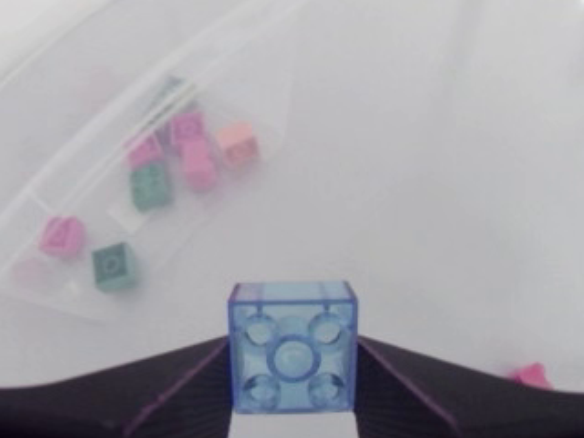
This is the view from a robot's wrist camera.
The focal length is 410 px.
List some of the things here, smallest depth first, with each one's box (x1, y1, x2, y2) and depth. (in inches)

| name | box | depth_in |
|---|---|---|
| pink toy brick | [38, 217, 84, 257] | 7.7 |
| pink toy brick | [128, 135, 164, 170] | 8.4 |
| pink toy brick | [170, 111, 204, 146] | 9.0 |
| teal toy brick | [130, 161, 173, 212] | 9.3 |
| pink toy brick | [507, 363, 553, 389] | 9.5 |
| teal toy brick | [93, 243, 137, 292] | 10.2 |
| pink toy brick | [181, 142, 217, 192] | 10.9 |
| pink toy brick | [217, 120, 259, 168] | 11.8 |

